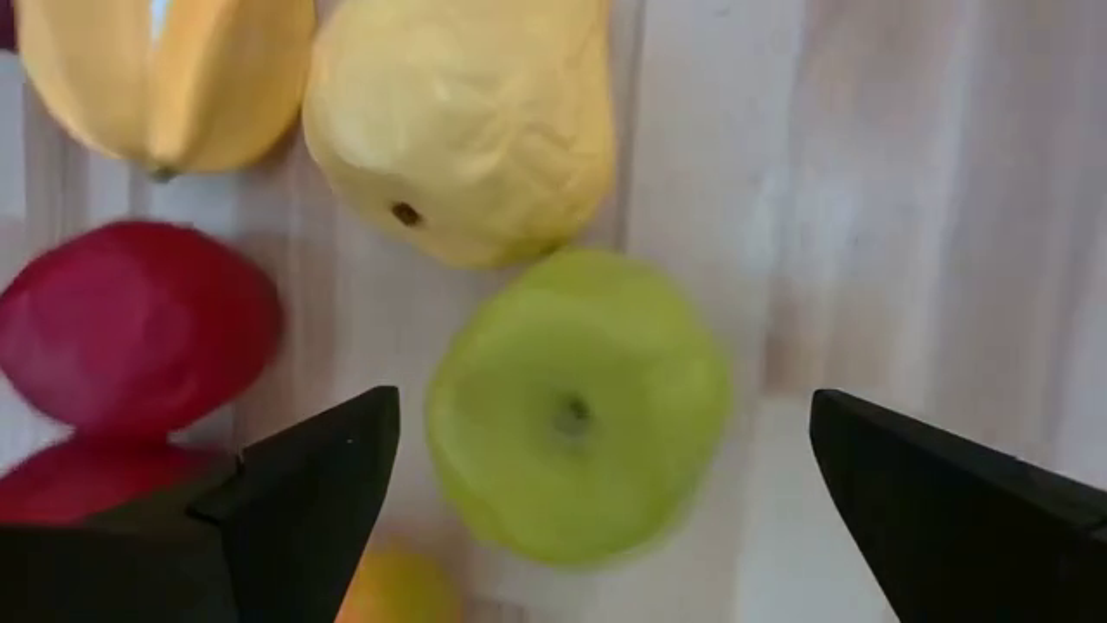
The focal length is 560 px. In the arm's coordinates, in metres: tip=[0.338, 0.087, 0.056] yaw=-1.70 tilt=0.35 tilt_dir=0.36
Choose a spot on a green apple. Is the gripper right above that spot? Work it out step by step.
Green apple: pixel (556, 353)
Going straight down, the gripper lands at: (609, 403)
Offset right in the picture ≈ -0.010 m
Offset up in the picture ≈ 0.010 m
Picture right, in the arm's axes = (cos(yaw), sin(yaw)) = (cos(-1.70), sin(-1.70)) = (-0.129, -0.992)
Picture up, in the arm's axes = (-sin(yaw), cos(yaw)) = (0.992, -0.129)
Move = offset right × picture right + offset up × picture up = -0.010 × (-0.129, -0.992) + 0.010 × (0.992, -0.129) = (0.011, 0.009) m
Target = tip + move = (0.338, 0.087) + (0.011, 0.009) = (0.349, 0.096) m
Distance to move = √(0.011² + 0.009²) = 0.014 m
Lined up (within 0.02 m)? 0.014 < 0.02, so yes
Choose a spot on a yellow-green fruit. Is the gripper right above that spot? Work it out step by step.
Yellow-green fruit: pixel (402, 590)
Going straight down, the gripper lands at: (609, 403)
Offset right in the picture ≈ -0.058 m
Offset up in the picture ≈ -0.062 m
Picture right, in the arm's axes = (cos(yaw), sin(yaw)) = (cos(-1.70), sin(-1.70)) = (-0.129, -0.992)
Picture up, in the arm's axes = (-sin(yaw), cos(yaw)) = (0.992, -0.129)
Move = offset right × picture right + offset up × picture up = -0.058 × (-0.129, -0.992) + (-0.062) × (0.992, -0.129) = (-0.054, 0.066) m
Target = tip + move = (0.338, 0.087) + (-0.054, 0.066) = (0.284, 0.153) m
Distance to move = √((-0.054)² + 0.066²) = 0.085 m
Lined up (within 0.02 m)? 0.085 ≥ 0.02, so no
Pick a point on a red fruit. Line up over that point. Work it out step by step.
Red fruit: pixel (140, 310)
Going straight down, the gripper lands at: (609, 403)
Offset right in the picture ≈ -0.125 m
Offset up in the picture ≈ 0.016 m
Picture right, in the arm's axes = (cos(yaw), sin(yaw)) = (cos(-1.70), sin(-1.70)) = (-0.129, -0.992)
Picture up, in the arm's axes = (-sin(yaw), cos(yaw)) = (0.992, -0.129)
Move = offset right × picture right + offset up × picture up = -0.125 × (-0.129, -0.992) + 0.016 × (0.992, -0.129) = (0.032, 0.122) m
Target = tip + move = (0.338, 0.087) + (0.032, 0.122) = (0.370, 0.209) m
Distance to move = √(0.032² + 0.122²) = 0.126 m
Lined up before the move (within 0.02 m)? 0.126 ≥ 0.02, so no
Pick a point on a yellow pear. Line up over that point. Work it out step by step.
Yellow pear: pixel (459, 130)
Going straight down, the gripper lands at: (609, 403)
Offset right in the picture ≈ -0.030 m
Offset up in the picture ≈ 0.055 m
Picture right, in the arm's axes = (cos(yaw), sin(yaw)) = (cos(-1.70), sin(-1.70)) = (-0.129, -0.992)
Picture up, in the arm's axes = (-sin(yaw), cos(yaw)) = (0.992, -0.129)
Move = offset right × picture right + offset up × picture up = -0.030 × (-0.129, -0.992) + 0.055 × (0.992, -0.129) = (0.058, 0.023) m
Target = tip + move = (0.338, 0.087) + (0.058, 0.023) = (0.396, 0.110) m
Distance to move = √(0.058² + 0.023²) = 0.062 m
Lined up before the move (within 0.02 m)? 0.062 ≥ 0.02, so no
